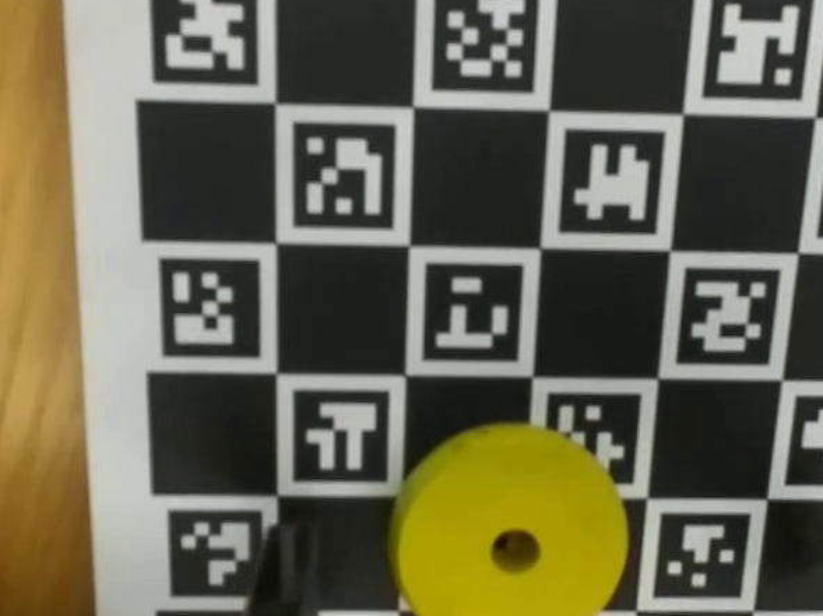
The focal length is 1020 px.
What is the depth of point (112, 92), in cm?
14.7
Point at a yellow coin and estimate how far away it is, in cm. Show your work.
Position in the image: (510, 516)
Opposite edges: (396, 575), (619, 501)
Size in the image = √((619 − 396)² + (575 − 501)²) = 235 px
Physical size ≈ 3.6 cm
Distance from the camera = focal length × physical size ÷ size in the image = 1020 × 3.6 ÷ 235 = 15.6 cm
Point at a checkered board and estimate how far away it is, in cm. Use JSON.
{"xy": [771, 197], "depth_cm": 15.5}
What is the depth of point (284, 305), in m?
0.156
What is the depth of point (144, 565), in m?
0.166
